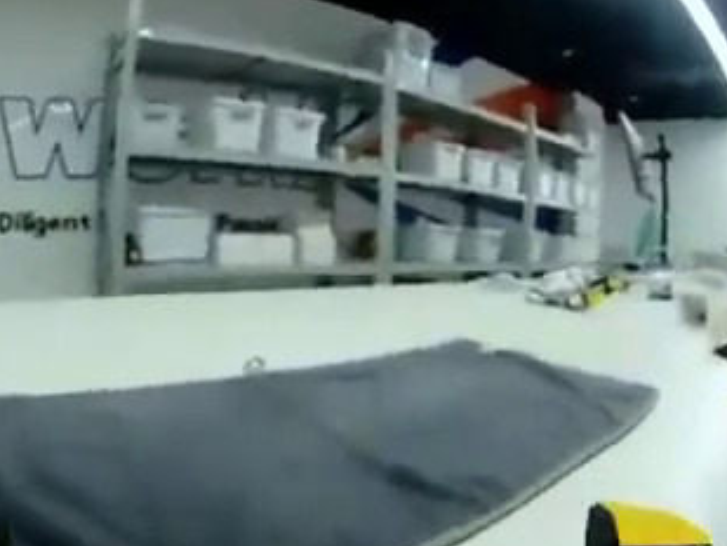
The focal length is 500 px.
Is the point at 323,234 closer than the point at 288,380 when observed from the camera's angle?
No

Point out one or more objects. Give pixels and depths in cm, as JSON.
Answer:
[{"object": "dark grey towel", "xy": [281, 471], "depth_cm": 32.0}]

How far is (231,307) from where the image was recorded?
3.215 ft

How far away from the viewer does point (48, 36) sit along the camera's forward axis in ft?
6.939

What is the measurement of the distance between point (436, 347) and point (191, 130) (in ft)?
6.545

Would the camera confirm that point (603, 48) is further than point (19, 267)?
Yes

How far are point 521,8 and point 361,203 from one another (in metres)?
2.005

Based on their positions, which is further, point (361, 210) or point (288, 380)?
point (361, 210)

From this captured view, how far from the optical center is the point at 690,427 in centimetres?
41.0

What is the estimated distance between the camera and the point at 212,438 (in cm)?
35.8

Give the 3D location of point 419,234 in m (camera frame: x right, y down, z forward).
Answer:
(0.390, -0.266, 3.407)

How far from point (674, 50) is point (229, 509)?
5.039 meters

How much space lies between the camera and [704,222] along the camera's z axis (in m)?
4.699

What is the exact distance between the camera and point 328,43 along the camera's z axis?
3310 millimetres

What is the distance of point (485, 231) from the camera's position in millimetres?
3692

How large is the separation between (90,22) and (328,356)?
2678 mm

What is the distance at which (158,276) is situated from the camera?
2159mm

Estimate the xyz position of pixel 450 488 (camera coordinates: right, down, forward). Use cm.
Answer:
(6.2, 14.2, 30.9)
